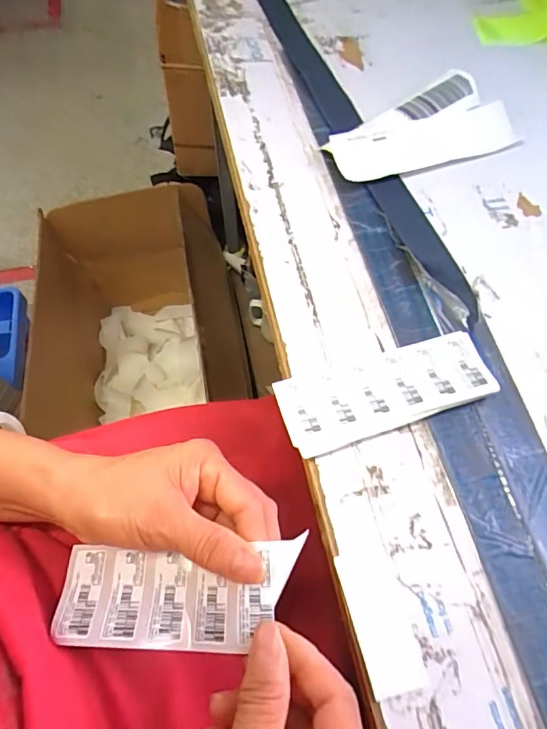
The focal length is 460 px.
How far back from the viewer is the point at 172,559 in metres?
0.256

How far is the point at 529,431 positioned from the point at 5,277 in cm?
140.6

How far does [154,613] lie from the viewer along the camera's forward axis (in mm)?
246

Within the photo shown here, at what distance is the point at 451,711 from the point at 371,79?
60.8 centimetres

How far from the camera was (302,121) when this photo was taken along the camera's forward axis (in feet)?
1.621

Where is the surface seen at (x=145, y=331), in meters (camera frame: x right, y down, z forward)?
(-0.333, -0.085, 1.184)

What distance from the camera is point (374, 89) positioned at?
543 millimetres

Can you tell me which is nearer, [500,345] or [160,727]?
[160,727]

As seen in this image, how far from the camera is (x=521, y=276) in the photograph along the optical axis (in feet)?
1.301

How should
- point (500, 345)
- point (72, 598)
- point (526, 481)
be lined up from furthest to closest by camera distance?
point (500, 345)
point (526, 481)
point (72, 598)

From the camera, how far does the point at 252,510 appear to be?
0.252 meters

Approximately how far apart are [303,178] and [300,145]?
0.055m

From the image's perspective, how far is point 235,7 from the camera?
2.036 feet

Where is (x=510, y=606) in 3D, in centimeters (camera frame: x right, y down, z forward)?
(14.4, 14.7, 27.8)

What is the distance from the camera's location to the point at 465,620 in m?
0.277

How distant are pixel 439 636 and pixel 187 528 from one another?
0.168m

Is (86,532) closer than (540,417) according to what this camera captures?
Yes

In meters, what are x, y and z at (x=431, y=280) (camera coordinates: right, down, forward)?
(0.135, -0.072, 0.390)

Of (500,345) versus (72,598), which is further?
(500,345)

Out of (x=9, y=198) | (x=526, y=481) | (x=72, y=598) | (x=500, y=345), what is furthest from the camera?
(x=9, y=198)

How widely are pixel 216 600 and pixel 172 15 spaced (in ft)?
2.945

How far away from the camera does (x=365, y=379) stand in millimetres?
338

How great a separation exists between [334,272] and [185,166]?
79.9 centimetres
